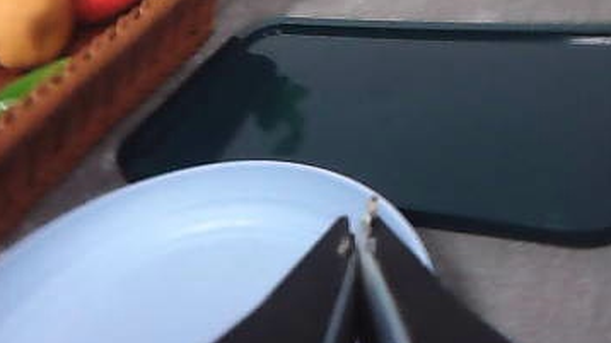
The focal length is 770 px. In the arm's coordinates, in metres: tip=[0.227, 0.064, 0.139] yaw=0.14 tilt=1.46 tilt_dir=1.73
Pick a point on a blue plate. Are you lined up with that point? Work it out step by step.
Blue plate: at (157, 296)
Going straight down, the gripper lands: below the picture
Offset right in the picture ≈ -0.107 m
Offset up in the picture ≈ 0.147 m
Picture right, in the arm's axes = (cos(yaw), sin(yaw)) = (cos(0.14), sin(0.14)) = (0.990, 0.140)
Picture up, in the arm's axes = (-sin(yaw), cos(yaw)) = (-0.140, 0.990)
Move = offset right × picture right + offset up × picture up = -0.107 × (0.990, 0.140) + 0.147 × (-0.140, 0.990) = (-0.127, 0.131) m
Target = tip + move = (0.227, 0.064) + (-0.127, 0.131) = (0.100, 0.195) m
Length of the move = √((-0.127)² + 0.131²) = 0.182 m
Lined up (within 0.02 m)? 0.182 ≥ 0.02, so no
